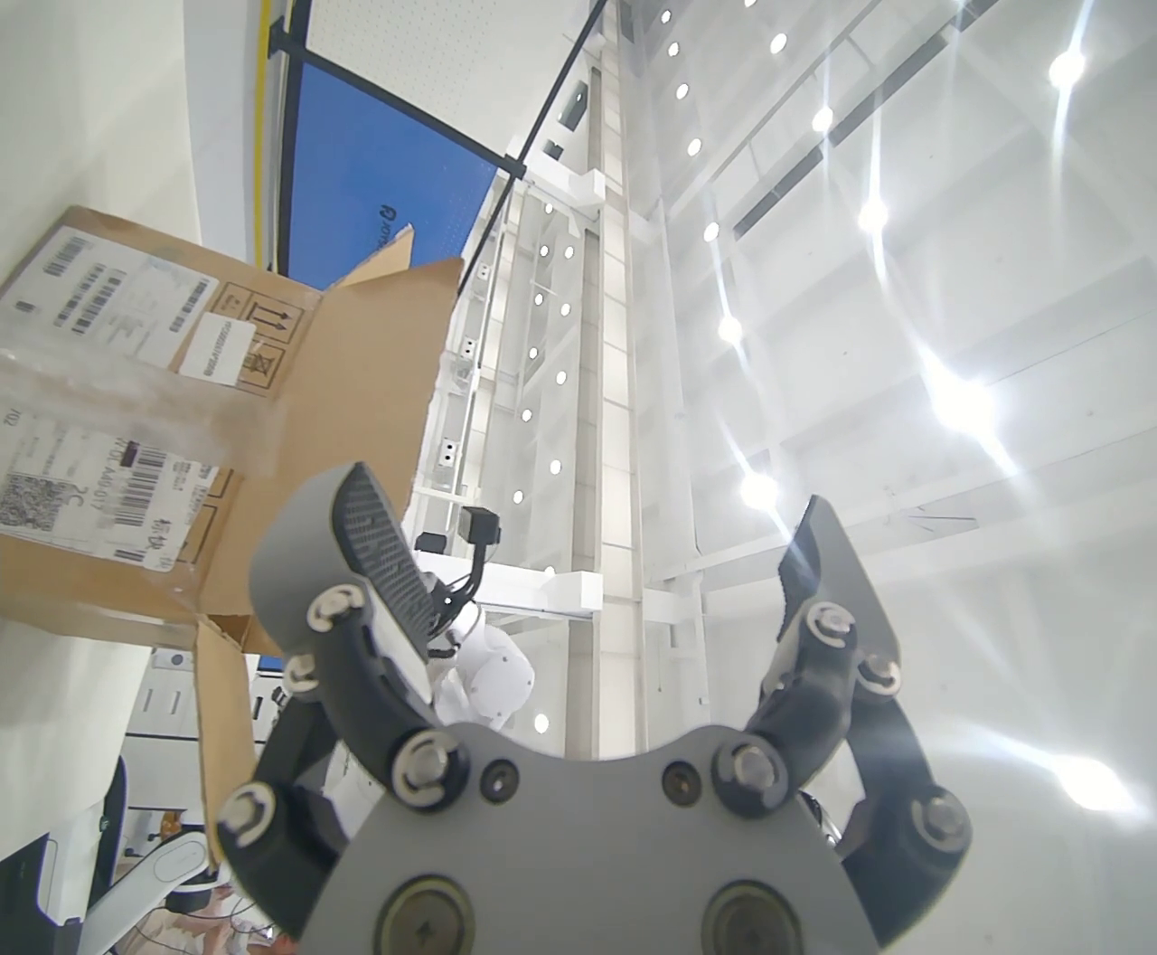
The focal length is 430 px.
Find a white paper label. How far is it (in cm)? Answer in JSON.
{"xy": [219, 346], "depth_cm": 25.3}
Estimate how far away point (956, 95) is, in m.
3.083
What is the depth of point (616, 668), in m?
4.740
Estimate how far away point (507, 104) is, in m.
1.836
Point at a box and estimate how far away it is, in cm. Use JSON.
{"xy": [343, 363], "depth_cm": 25.9}
